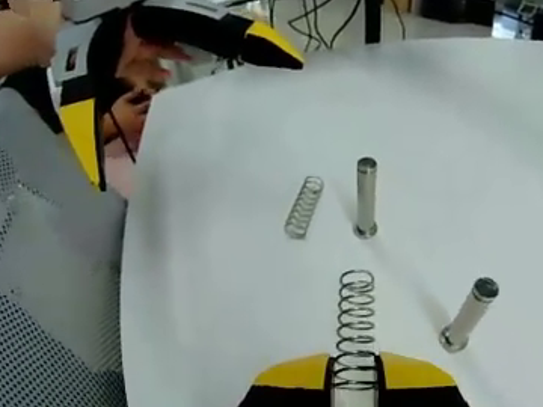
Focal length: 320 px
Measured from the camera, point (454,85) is 14.7in away.
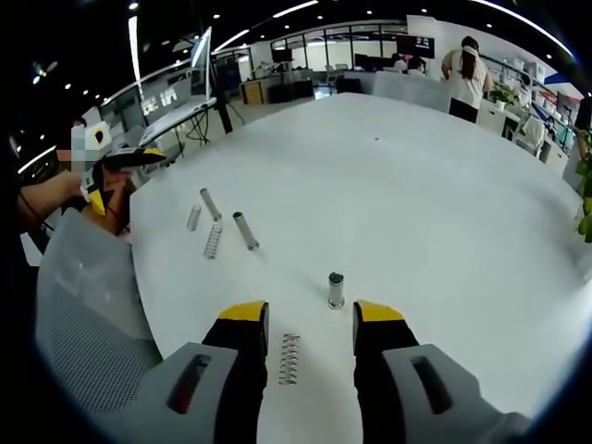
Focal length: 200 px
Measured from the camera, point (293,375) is 5.3in away.
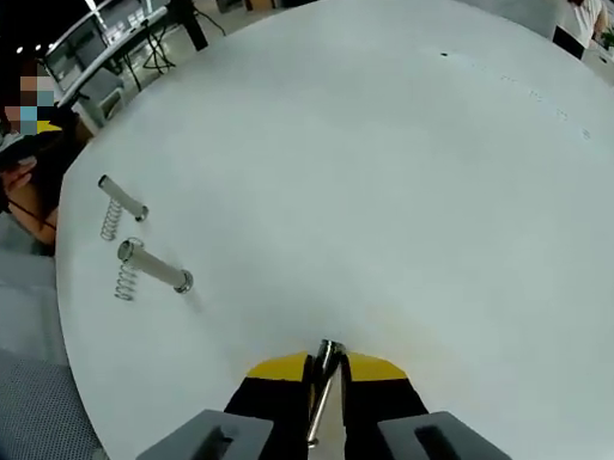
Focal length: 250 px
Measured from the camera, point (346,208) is 6.3in away.
